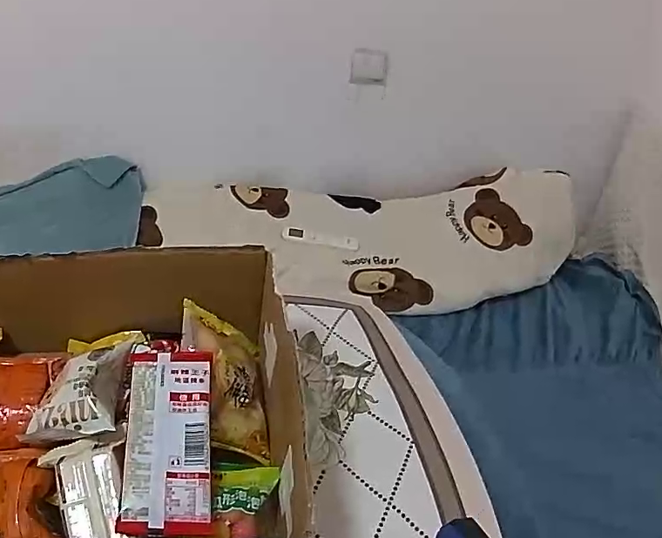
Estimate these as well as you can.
Using depth, how far is point <347, 86> from point <555, 426>? Roughly is fine. Write numbers in words.
Answer:
thirty-one inches
From the camera, how far is point <233, 237>? Roughly is fine. Write numbers in words.
Answer:
forty-four inches
which one closer to camera, point <208, 468> or point <371, 205>?
Answer:
point <208, 468>
Based on this photo, what's the distance between point <208, 468> and point <266, 298>? Roughly is fine. Write numbers in words.
Answer:
six inches
Which is closer to where the photo was taken from, point <266, 298> or point <347, 86>?
Answer:
point <266, 298>
Would you say point <555, 426> sits under 20 inches away from the camera? Yes or no?
Answer:
no
Does point <307, 372> lie beyond 10 inches of the camera? Yes or no?
Answer:
yes
I'd like to know the distance between point <233, 237> and point <371, 205>. Roughly is fine. Write numbers in words.
Answer:
thirteen inches
